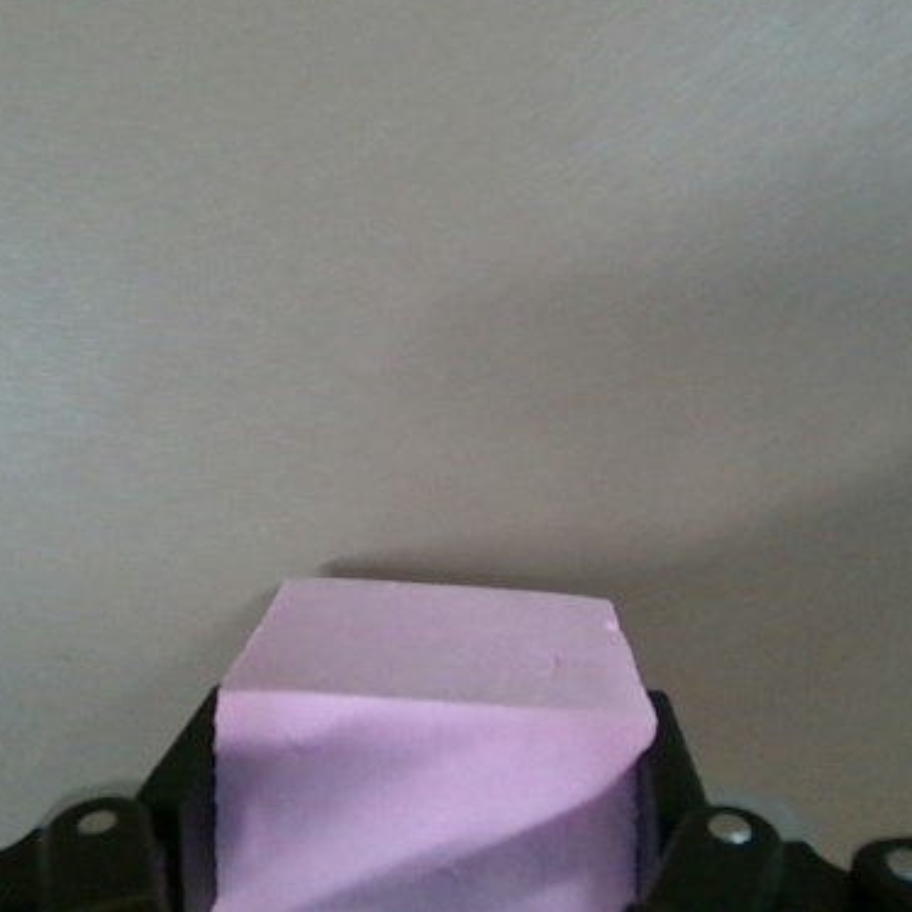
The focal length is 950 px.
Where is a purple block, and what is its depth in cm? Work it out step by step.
Pixel: (427, 747)
Opposite edges: (218, 775), (634, 802)
Apparent span = √((634 - 218)² + (802 - 775)²) = 417 px
Actual span ≈ 5.7 cm
Depth = focal length × actual span / apparent span = 950 × 5.7 / 417 = 13.0 cm
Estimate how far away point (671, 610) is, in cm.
20.0
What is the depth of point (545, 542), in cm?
19.7
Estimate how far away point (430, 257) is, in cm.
19.2
